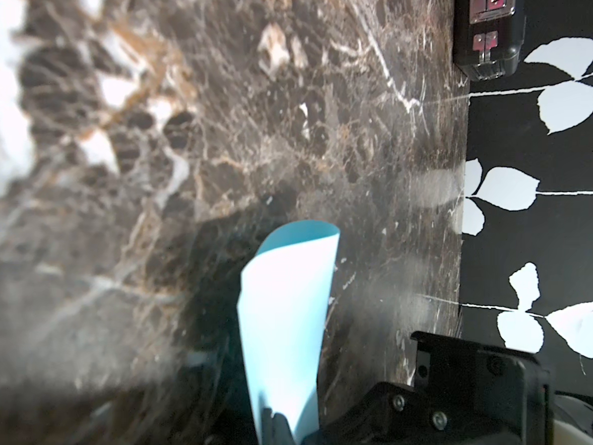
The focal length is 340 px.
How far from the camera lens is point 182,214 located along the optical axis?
0.071 meters

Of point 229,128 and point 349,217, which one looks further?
point 349,217

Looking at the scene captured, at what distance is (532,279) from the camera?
68.3cm

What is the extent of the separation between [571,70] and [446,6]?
0.391 m

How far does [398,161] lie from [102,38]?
20.0cm

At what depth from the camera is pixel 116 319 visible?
59 millimetres

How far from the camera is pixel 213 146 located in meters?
0.079

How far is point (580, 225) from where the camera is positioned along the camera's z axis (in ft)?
2.088

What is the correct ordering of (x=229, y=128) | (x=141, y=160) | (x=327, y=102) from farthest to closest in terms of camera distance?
(x=327, y=102), (x=229, y=128), (x=141, y=160)

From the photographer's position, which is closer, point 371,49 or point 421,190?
point 371,49

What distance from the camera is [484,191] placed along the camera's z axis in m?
0.696

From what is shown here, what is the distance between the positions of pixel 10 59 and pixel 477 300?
0.818 m

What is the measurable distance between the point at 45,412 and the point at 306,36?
0.117m

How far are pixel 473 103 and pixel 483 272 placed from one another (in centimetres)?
31.1

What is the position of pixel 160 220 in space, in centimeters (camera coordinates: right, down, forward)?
(-2.8, 0.0, 6.7)

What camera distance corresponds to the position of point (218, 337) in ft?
0.273

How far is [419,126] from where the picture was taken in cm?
28.2

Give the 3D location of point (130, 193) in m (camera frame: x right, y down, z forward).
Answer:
(-0.031, -0.005, 0.061)

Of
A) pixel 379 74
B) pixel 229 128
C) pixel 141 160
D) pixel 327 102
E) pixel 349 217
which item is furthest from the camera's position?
pixel 379 74

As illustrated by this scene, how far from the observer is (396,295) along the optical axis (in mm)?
247

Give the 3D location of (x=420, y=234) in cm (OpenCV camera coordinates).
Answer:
(10.9, 1.0, 31.4)
